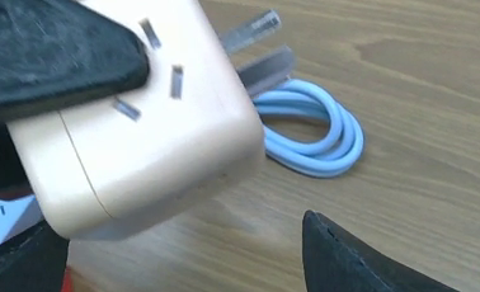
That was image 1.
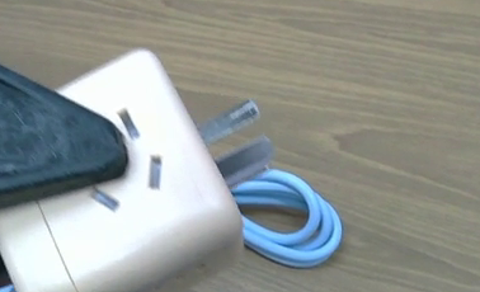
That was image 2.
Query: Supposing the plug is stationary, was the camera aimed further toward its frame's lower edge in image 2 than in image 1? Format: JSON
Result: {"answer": "no"}
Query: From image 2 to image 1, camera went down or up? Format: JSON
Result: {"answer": "down"}
